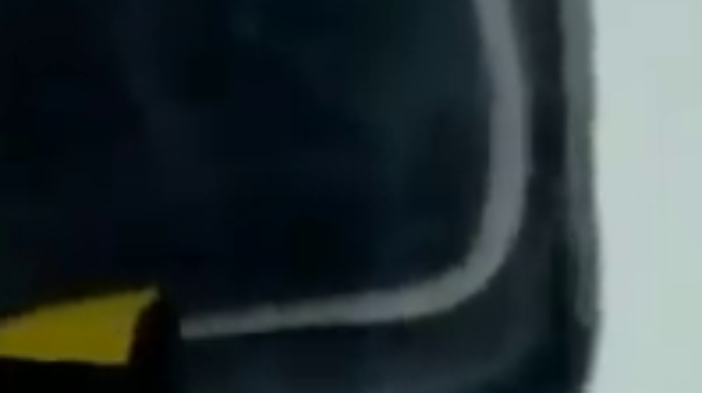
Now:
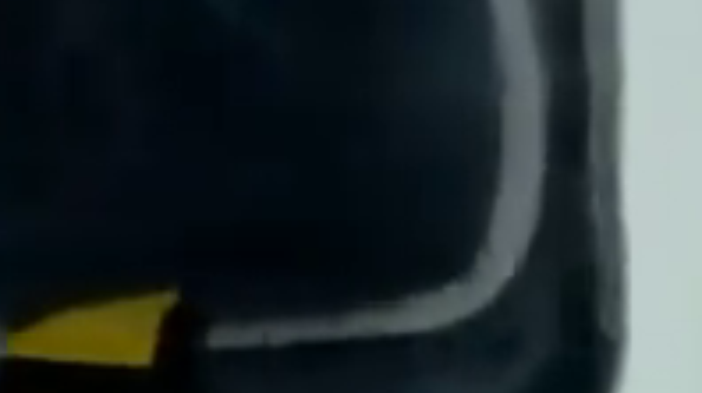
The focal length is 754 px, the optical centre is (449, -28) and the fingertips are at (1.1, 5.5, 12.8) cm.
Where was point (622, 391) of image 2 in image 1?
[598, 369]
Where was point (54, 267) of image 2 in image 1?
[79, 264]
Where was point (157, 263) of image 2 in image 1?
[170, 257]
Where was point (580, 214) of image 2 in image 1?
[560, 211]
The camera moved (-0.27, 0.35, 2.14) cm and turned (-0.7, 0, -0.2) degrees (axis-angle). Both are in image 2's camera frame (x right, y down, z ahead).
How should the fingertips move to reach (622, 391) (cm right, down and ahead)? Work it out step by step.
Same point in image 1: (598, 369)
Lens distortion: too large to triangulate
Depth by eye ≈ 17.0 cm
Right of the camera ≈ 4.5 cm
Down from the camera ≈ 10.9 cm
From the fingertips = (right, down, depth) − fingertips = (4.5, 10.9, 17.0) − (1.1, 5.5, 12.8) = (3.4, 5.4, 4.2) cm
Is that point where the fingertips would close? no
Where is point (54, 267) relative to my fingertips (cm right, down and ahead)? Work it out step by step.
Same point in image 1: (79, 264)
Lens distortion: too large to triangulate
Depth by eye ≈ 13.7 cm
Right of the camera ≈ -8.5 cm
Down from the camera ≈ 6.4 cm
From the fingertips = (right, down, depth) − fingertips = (-8.5, 6.4, 13.7) − (1.1, 5.5, 12.8) = (-9.6, 0.9, 0.9) cm
Is that point where the fingertips would close? no
